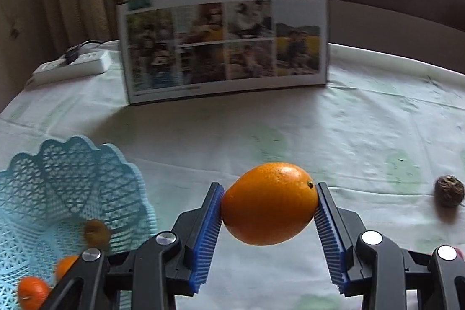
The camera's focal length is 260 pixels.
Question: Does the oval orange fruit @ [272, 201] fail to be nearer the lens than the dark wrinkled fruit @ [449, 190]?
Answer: No

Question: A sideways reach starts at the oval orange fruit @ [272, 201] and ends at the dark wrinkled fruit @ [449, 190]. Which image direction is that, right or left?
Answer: Right

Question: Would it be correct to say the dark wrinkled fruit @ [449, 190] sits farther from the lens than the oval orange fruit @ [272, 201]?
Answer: Yes

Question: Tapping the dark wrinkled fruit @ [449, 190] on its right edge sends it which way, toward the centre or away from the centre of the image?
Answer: Toward the centre

